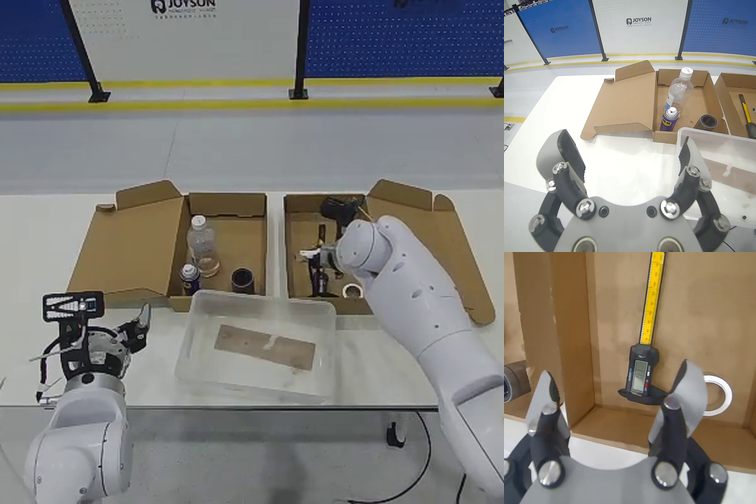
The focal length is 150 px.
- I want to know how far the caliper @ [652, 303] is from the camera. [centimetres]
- approximately 17.0 centimeters
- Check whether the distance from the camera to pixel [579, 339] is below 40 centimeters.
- yes
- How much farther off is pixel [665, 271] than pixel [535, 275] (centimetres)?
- approximately 2.9 centimeters
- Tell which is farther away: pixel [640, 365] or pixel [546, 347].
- pixel [640, 365]
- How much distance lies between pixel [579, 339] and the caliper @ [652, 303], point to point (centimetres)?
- approximately 9.6 centimeters
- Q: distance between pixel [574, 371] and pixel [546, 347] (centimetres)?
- approximately 4.2 centimeters
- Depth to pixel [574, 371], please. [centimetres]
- approximately 18.1 centimeters
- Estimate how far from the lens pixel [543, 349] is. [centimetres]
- approximately 15.7 centimeters
